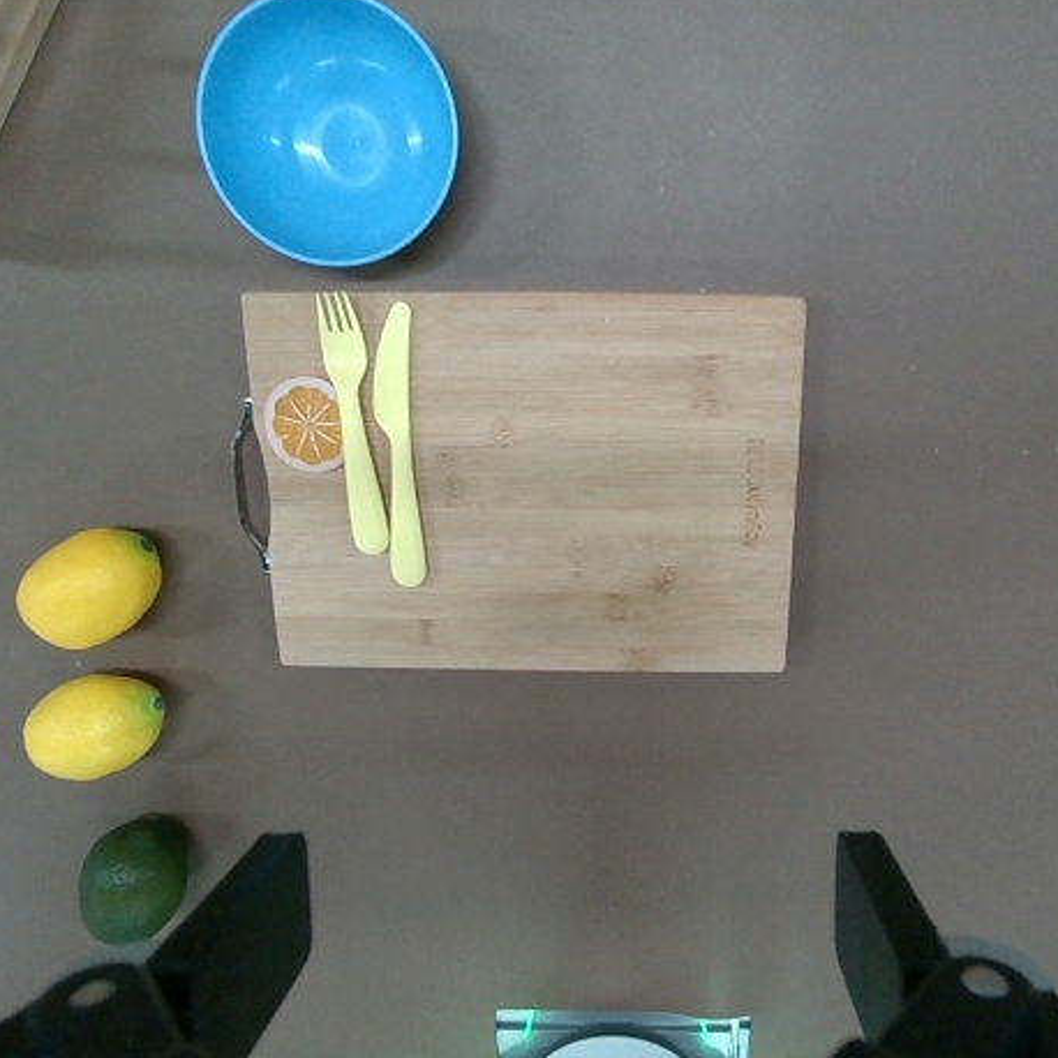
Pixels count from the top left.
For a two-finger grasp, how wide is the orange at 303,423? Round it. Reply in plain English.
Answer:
About 2 inches.
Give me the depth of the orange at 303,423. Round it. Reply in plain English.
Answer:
21 inches.
